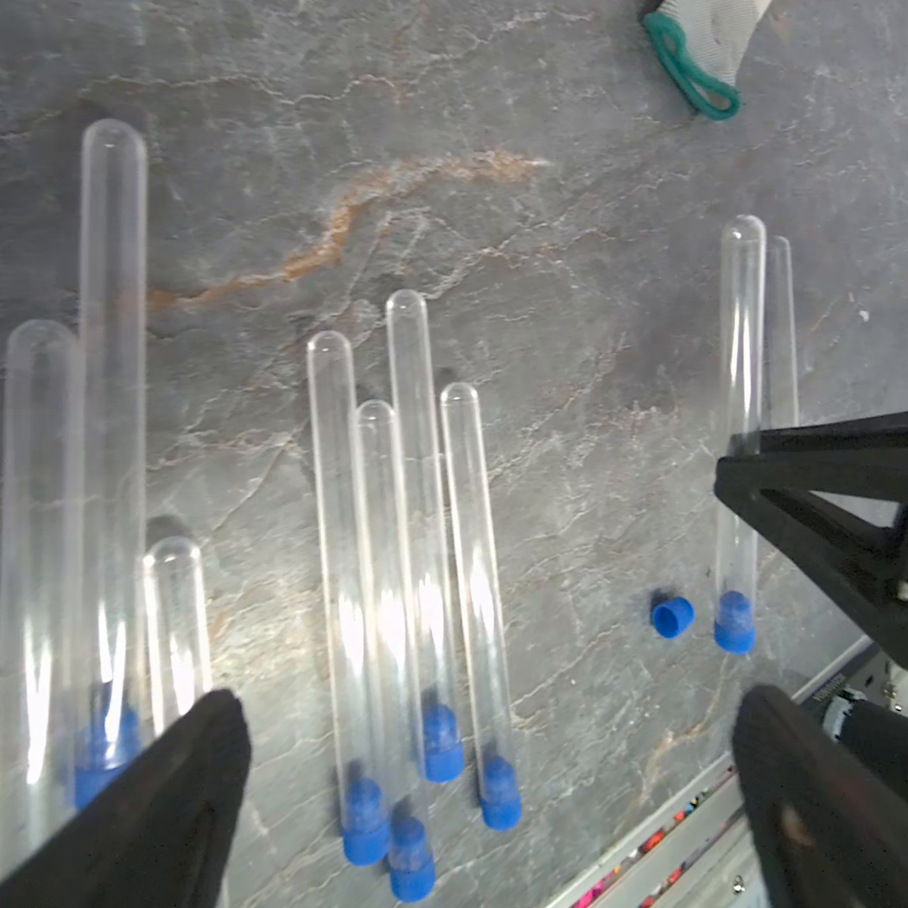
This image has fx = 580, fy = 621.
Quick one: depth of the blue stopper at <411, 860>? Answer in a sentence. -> The camera is separated from the blue stopper at <411, 860> by 200 millimetres.
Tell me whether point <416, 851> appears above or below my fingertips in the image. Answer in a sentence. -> In the image, point <416, 851> is below the fingertips.
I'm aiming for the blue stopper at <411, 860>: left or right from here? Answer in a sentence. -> Measured against the claw, the blue stopper at <411, 860> lies left.
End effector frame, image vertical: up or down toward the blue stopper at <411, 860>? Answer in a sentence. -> In the wrist camera image, pointing straight at the blue stopper at <411, 860> requires the gripper to move down.
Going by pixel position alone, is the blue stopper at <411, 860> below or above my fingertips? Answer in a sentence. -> In the image, the blue stopper at <411, 860> is below the fingertips.
